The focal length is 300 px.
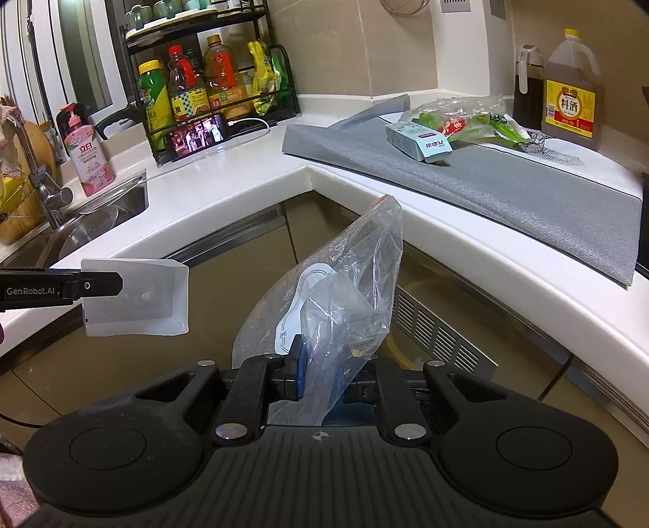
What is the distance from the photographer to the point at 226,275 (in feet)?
1.466

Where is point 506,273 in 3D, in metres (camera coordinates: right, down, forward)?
(0.144, 0.002, 0.206)

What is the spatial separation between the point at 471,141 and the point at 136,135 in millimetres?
879

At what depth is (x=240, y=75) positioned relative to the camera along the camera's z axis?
2.128ft

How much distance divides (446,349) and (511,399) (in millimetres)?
324

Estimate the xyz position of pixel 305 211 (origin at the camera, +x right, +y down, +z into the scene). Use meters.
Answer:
(-0.027, -0.094, 0.470)

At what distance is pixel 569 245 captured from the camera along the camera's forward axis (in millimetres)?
191

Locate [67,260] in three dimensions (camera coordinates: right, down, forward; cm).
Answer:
(-40.1, -1.8, 35.3)

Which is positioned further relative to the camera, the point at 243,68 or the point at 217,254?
the point at 243,68

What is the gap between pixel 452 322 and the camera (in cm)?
32.7

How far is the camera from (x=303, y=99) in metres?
0.749

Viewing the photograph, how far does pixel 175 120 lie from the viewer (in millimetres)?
642

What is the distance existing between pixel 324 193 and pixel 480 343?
27.9 cm

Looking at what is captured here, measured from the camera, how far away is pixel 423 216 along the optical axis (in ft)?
0.892

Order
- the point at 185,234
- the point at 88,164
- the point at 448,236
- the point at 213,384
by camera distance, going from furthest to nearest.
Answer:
the point at 88,164 → the point at 185,234 → the point at 448,236 → the point at 213,384

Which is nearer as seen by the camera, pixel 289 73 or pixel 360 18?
pixel 360 18

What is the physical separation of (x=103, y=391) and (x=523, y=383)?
1.987 ft

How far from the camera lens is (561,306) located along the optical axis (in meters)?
0.168

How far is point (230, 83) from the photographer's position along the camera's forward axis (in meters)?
0.645

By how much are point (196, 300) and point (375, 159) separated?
32.5 cm

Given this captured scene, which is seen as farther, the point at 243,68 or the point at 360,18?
the point at 243,68

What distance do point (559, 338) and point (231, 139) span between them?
29.81 inches

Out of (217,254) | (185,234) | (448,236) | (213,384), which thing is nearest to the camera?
(213,384)
